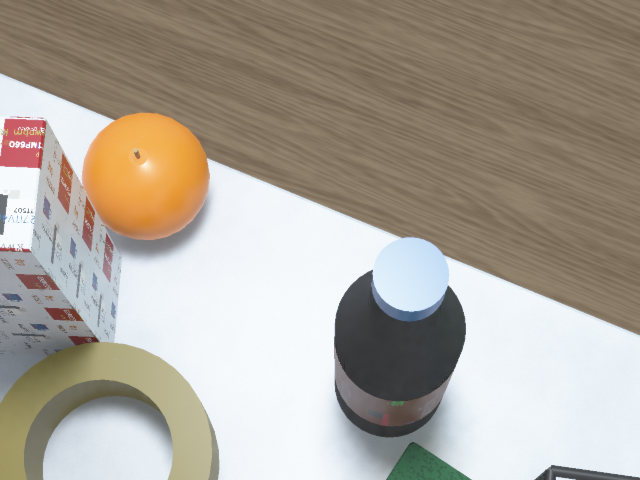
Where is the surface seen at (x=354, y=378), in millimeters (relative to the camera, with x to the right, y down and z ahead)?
(16, 64, 639)

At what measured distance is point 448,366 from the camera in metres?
0.62

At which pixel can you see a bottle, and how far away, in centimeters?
(397, 340), 58.9 centimeters

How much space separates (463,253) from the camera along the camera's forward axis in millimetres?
1737

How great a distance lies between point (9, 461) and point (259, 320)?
0.16 m

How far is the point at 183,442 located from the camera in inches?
27.87

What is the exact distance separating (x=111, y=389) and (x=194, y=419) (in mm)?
59

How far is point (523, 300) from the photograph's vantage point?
77.9cm

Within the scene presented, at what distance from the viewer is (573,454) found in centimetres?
75.4

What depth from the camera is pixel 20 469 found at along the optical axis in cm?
70.5

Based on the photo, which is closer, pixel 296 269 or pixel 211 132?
pixel 296 269

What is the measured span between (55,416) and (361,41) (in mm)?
1149

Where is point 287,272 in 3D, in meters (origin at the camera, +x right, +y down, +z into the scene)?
(-0.018, 0.018, 0.785)

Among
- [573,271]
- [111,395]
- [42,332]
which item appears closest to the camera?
[42,332]

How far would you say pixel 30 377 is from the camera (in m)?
0.72

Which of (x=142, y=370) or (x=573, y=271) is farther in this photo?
(x=573, y=271)

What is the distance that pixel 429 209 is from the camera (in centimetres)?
175.4

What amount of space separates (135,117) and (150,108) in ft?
3.46
